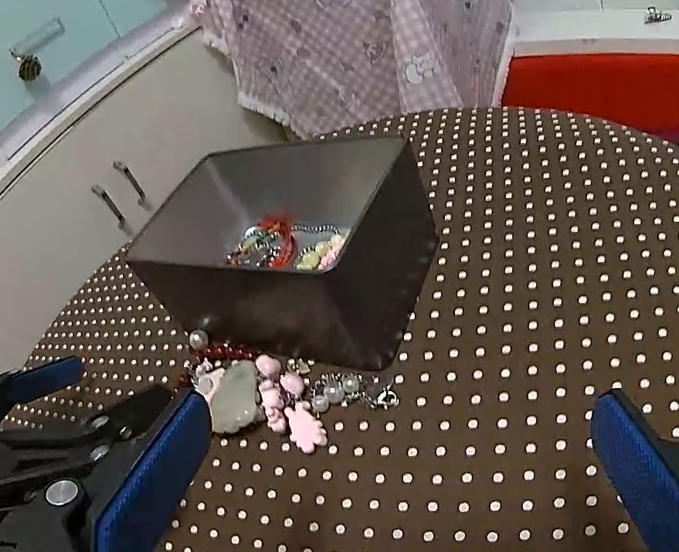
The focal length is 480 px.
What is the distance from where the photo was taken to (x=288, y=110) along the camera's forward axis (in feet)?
3.671

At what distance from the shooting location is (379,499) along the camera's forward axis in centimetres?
17.4

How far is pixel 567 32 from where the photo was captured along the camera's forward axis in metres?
1.115

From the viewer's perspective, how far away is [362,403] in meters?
0.207

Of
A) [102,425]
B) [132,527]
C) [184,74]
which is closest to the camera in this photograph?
[132,527]

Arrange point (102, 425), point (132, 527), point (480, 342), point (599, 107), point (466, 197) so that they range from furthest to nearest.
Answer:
point (599, 107) > point (466, 197) > point (480, 342) > point (102, 425) > point (132, 527)

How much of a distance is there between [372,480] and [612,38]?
131.3cm

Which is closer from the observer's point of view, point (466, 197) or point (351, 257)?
point (351, 257)

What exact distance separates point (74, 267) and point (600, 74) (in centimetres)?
132.7

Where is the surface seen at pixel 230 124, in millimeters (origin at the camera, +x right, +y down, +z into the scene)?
(-265, -356, 1078)

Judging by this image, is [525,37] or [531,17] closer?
[525,37]

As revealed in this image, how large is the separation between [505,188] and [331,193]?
0.104 m

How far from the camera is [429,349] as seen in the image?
0.707ft

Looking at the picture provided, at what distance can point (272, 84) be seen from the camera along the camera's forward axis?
108.2 centimetres

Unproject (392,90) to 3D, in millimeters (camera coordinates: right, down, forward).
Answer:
(103, -387, 940)

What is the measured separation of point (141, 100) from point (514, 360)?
90.9 cm

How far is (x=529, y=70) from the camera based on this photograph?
115.7 centimetres

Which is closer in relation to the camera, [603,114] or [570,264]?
[570,264]

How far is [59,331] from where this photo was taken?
350mm

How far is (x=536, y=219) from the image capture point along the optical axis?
243 mm

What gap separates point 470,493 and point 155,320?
0.766 feet

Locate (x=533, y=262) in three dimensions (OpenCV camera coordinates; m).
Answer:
(0.097, -0.006, 0.225)

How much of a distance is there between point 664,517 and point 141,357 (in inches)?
11.45
